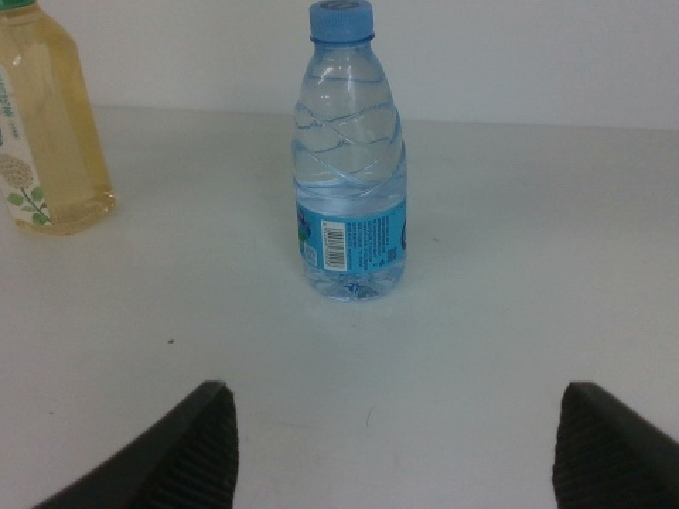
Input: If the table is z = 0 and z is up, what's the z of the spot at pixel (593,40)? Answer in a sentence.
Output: Its height is 0.083 metres.
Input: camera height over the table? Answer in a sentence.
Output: The camera is at 0.242 metres.
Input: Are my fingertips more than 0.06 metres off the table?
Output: Yes.
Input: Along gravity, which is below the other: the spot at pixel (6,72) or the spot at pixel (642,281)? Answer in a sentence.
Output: It's the spot at pixel (642,281).
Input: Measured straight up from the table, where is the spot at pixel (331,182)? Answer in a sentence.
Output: Its height is 0.086 metres.
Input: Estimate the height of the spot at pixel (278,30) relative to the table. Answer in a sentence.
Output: It's 0.086 metres up.
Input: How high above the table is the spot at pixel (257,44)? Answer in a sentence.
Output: It's 0.072 metres up.
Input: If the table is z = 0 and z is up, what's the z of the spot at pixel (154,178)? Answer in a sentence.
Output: Its height is 0.000 metres.
